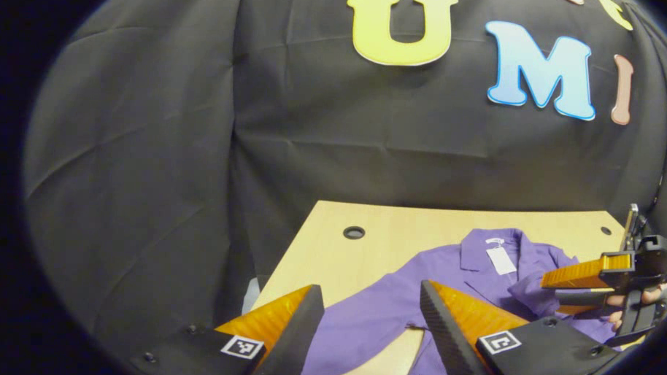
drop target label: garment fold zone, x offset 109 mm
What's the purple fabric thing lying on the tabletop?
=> It's a purple collared garment that looks like a shirt or jacket.
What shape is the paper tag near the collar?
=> The tag is roughly rectangular.
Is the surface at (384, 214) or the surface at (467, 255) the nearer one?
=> the surface at (467, 255)
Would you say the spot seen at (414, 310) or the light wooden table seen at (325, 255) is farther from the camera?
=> My answer is the light wooden table.
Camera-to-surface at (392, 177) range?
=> Its depth is about 730 millimetres.
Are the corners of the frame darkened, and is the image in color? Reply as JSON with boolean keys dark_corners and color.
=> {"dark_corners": true, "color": true}
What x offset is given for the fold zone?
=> The fold zone's x offset is 109 mm.
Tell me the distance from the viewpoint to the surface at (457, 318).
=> Looks like 85 millimetres.
